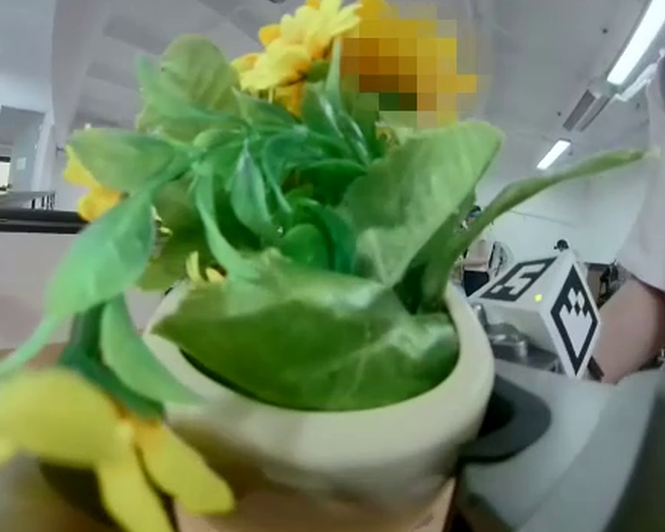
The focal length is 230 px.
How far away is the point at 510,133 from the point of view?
3200mm

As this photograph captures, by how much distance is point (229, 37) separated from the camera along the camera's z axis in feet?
7.005

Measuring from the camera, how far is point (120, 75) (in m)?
2.132

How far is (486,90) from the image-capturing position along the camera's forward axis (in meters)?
2.279

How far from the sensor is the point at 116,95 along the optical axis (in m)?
2.500

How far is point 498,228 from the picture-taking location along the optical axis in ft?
14.368
